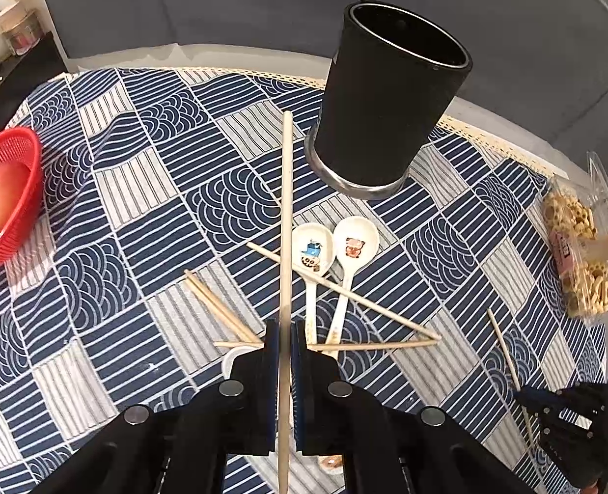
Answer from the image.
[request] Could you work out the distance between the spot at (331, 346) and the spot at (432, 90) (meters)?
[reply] 0.203 m.
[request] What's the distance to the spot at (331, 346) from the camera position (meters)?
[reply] 0.220 m.
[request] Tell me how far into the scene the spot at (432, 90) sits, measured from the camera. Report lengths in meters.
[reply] 0.179 m.
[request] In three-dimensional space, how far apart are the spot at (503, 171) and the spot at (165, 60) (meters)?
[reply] 0.540 m.
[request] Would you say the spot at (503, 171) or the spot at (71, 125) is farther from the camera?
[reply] The spot at (503, 171).
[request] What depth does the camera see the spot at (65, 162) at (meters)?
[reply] 0.259 m.
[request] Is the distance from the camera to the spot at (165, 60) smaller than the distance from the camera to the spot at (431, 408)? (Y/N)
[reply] N.
